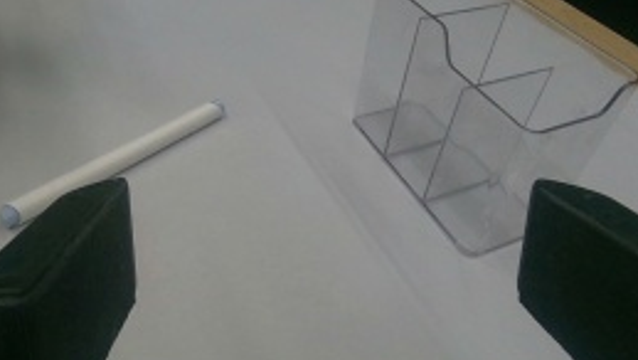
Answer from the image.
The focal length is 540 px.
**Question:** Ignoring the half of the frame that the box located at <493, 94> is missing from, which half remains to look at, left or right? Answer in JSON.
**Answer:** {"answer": "right"}

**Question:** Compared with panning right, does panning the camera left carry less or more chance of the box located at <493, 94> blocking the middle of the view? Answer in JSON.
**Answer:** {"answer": "less"}

